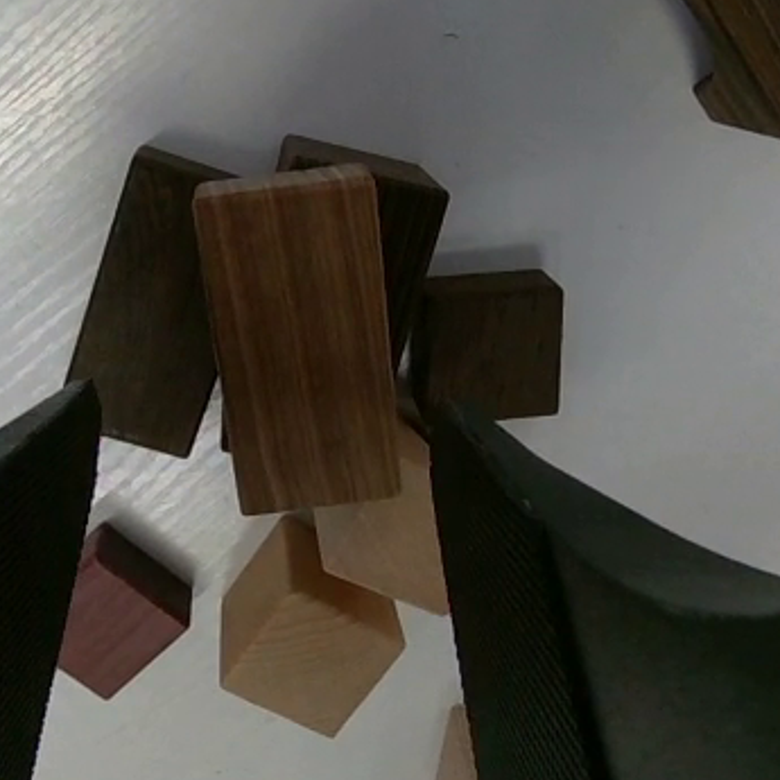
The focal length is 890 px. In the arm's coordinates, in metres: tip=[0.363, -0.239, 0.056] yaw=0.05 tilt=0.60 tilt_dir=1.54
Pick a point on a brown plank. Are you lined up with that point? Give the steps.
Brown plank: pixel (299, 340)
Where the gripper would land if lowered vertically: (259, 390)
Gap right in the picture ≈ 0.006 m
Gap up in the picture ≈ 0.010 m
Picture right, in the arm's axes = (cos(yaw), sin(yaw)) = (cos(0.05), sin(0.05)) = (0.999, 0.050)
Picture up, in the arm's axes = (-sin(yaw), cos(yaw)) = (-0.050, 0.999)
Move = gap right · picture right + gap up · picture up = 0.006 · (0.999, 0.050) + 0.010 · (-0.050, 0.999) = (0.005, 0.010) m
Goal = tip + move = (0.363, -0.239) + (0.005, 0.010) = (0.368, -0.229) m
Length of the move = √(0.005² + 0.010²) = 0.011 m
Lined up (within 0.02 m)? 0.011 < 0.02, so yes
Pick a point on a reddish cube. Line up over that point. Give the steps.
Reddish cube: pixel (123, 607)
Where the gripper would land if lowered vertically: (259, 390)
Gap right in the picture ≈ -0.031 m
Gap up in the picture ≈ -0.066 m
Picture right, in the arm's axes = (cos(yaw), sin(yaw)) = (cos(0.05), sin(0.05)) = (0.999, 0.050)
Picture up, in the arm's axes = (-sin(yaw), cos(yaw)) = (-0.050, 0.999)
Move = gap right · picture right + gap up · picture up = -0.031 · (0.999, 0.050) + (-0.066) · (-0.050, 0.999) = (-0.028, -0.067) m
Goal = tip + move = (0.363, -0.239) + (-0.028, -0.067) = (0.335, -0.306) m
Length of the move = √((-0.028)² + (-0.067)²) = 0.073 m
Lined up already (within 0.02 m)? 0.073 ≥ 0.02, so no
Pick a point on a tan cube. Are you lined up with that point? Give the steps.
Tan cube: pixel (310, 631)
Where the gripper would land if lowered vertically: (259, 390)
Gap right in the picture ≈ 0.011 m
Gap up in the picture ≈ -0.063 m
Picture right, in the arm's axes = (cos(yaw), sin(yaw)) = (cos(0.05), sin(0.05)) = (0.999, 0.050)
Picture up, in the arm's axes = (-sin(yaw), cos(yaw)) = (-0.050, 0.999)
Move = gap right · picture right + gap up · picture up = 0.011 · (0.999, 0.050) + (-0.063) · (-0.050, 0.999) = (0.014, -0.062) m
Goal = tip + move = (0.363, -0.239) + (0.014, -0.062) = (0.377, -0.301) m
Length of the move = √(0.014² + (-0.062)²) = 0.064 m
Lined up (within 0.02 m)? 0.064 ≥ 0.02, so no
